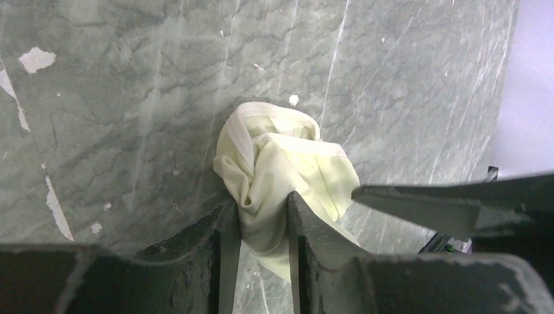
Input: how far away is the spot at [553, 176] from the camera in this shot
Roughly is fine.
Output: 4 inches
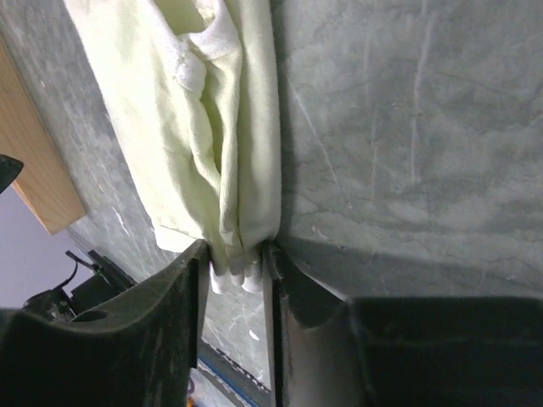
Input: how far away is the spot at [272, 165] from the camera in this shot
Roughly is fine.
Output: 4 inches
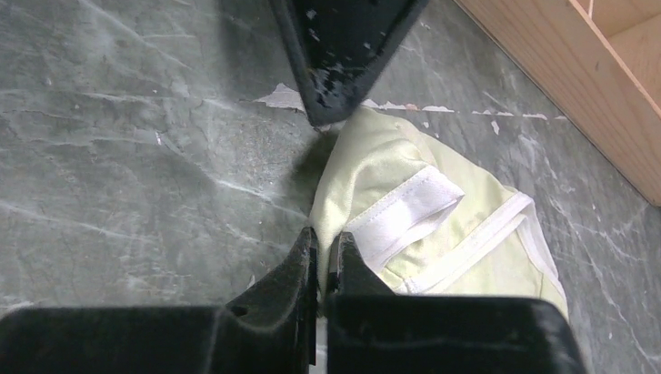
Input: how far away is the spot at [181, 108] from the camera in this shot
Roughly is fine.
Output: 6 inches
